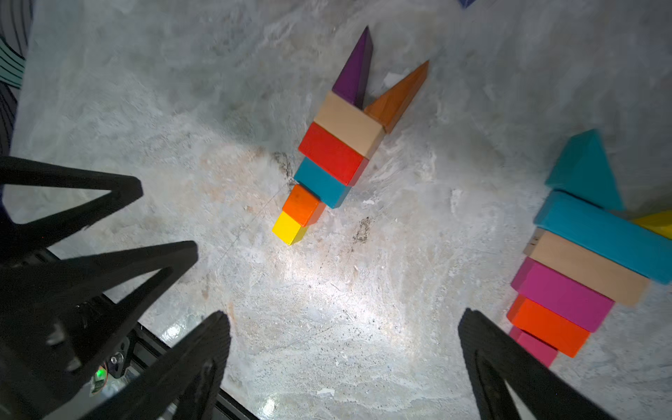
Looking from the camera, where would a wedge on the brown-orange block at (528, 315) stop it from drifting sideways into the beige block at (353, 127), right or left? Left.
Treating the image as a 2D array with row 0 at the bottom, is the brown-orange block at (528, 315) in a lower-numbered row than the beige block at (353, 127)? Yes.
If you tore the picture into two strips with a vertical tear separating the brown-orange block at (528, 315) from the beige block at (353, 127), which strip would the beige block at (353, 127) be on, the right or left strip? Left.
